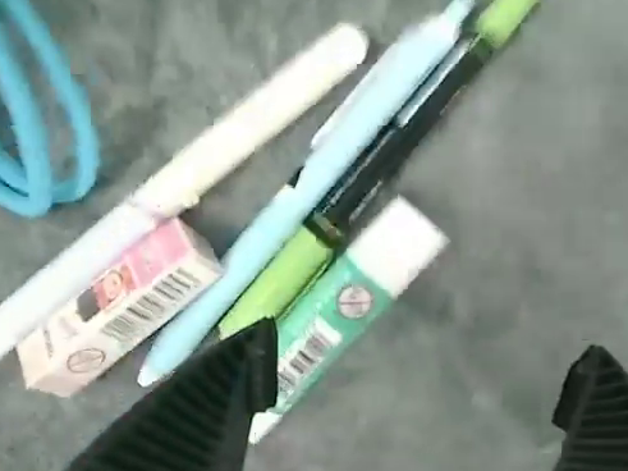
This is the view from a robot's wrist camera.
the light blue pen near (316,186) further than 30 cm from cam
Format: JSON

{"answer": false}

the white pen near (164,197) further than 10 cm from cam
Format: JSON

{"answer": true}

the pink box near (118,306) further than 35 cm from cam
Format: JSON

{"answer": false}

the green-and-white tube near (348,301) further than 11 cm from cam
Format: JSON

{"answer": true}

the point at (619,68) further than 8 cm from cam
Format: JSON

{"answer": true}

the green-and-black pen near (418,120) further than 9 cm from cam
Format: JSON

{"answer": true}

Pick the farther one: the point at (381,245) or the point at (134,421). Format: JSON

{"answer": "point at (381,245)"}

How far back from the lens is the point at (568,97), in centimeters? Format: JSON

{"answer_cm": 17.2}

